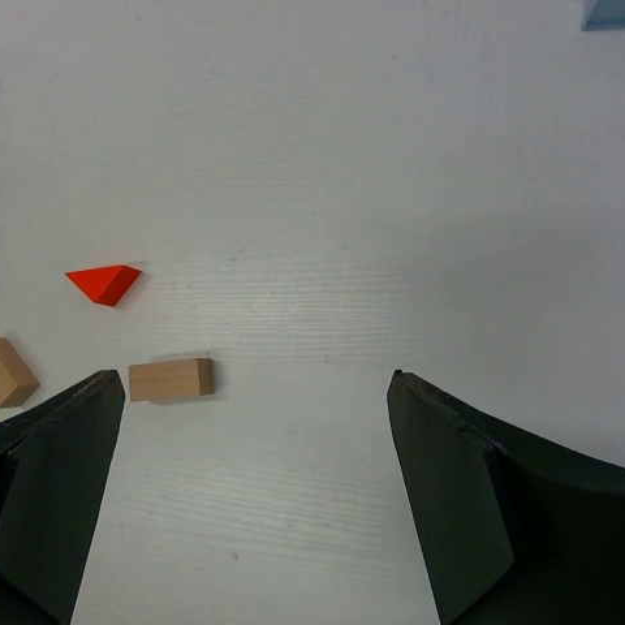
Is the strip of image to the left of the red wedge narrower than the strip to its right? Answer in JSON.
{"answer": "yes"}
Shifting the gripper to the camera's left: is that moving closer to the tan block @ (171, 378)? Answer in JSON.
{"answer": "yes"}
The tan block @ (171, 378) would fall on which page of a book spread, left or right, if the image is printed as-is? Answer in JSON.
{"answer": "left"}
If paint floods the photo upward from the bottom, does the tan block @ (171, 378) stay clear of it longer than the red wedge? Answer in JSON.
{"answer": "no"}
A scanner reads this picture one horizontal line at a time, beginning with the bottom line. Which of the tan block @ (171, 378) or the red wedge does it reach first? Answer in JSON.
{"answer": "the tan block"}
